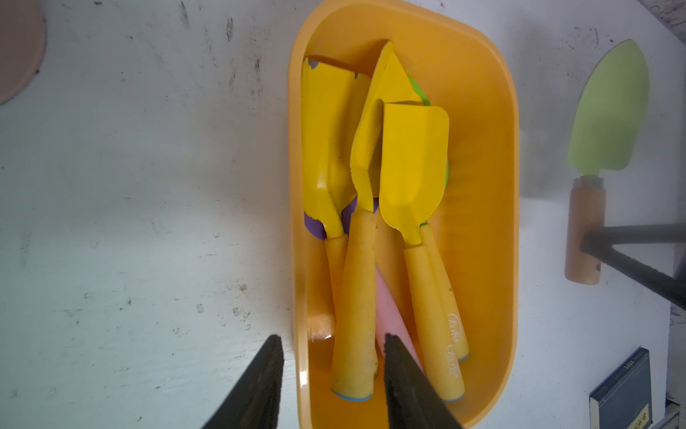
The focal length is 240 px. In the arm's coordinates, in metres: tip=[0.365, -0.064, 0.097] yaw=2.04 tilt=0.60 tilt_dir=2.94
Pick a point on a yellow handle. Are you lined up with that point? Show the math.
Yellow handle: pixel (354, 315)
Going straight down, the gripper lands at: (290, 283)
Error right in the image ~ 0.029 m
Error up in the image ~ -0.010 m
Image right, in the arm's axes = (cos(yaw), sin(yaw)) = (cos(2.04), sin(2.04)) = (-0.452, 0.892)
Image up, in the arm's axes = (-sin(yaw), cos(yaw)) = (-0.892, -0.452)
Move = error right * image right + error up * image up = 0.029 * (-0.452, 0.892) + (-0.010) * (-0.892, -0.452) = (-0.004, 0.030) m
Target = tip + move = (0.365, -0.064) + (-0.004, 0.030) = (0.361, -0.034) m
Length of the move = sqrt((-0.004)**2 + 0.030**2) = 0.030 m
Lined up (within 0.02 m)? 0.030 >= 0.02, so no
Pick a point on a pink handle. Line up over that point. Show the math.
Pink handle: pixel (388, 312)
Going straight down, the gripper lands at: (290, 283)
Error right in the image ~ 0.063 m
Error up in the image ~ -0.019 m
Image right, in the arm's axes = (cos(yaw), sin(yaw)) = (cos(2.04), sin(2.04)) = (-0.452, 0.892)
Image up, in the arm's axes = (-sin(yaw), cos(yaw)) = (-0.892, -0.452)
Move = error right * image right + error up * image up = 0.063 * (-0.452, 0.892) + (-0.019) * (-0.892, -0.452) = (-0.012, 0.065) m
Target = tip + move = (0.365, -0.064) + (-0.012, 0.065) = (0.353, 0.001) m
Length of the move = sqrt((-0.012)**2 + 0.065**2) = 0.066 m
Lined up before moving (within 0.02 m)? 0.066 >= 0.02, so no
